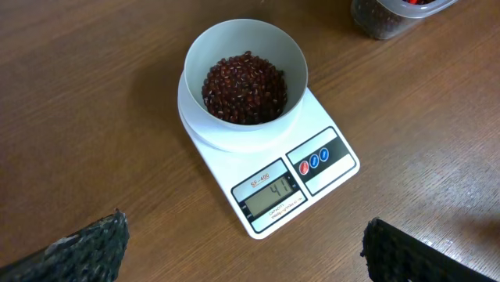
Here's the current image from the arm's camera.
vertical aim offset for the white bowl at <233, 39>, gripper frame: up 0.05 m
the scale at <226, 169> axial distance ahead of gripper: 0.16 m
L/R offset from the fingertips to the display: right 0.02 m
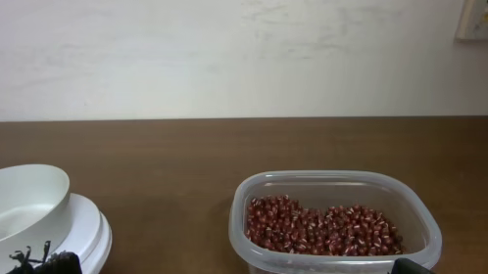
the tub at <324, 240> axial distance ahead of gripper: 0.14 m
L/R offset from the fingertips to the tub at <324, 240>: right 0.07 m
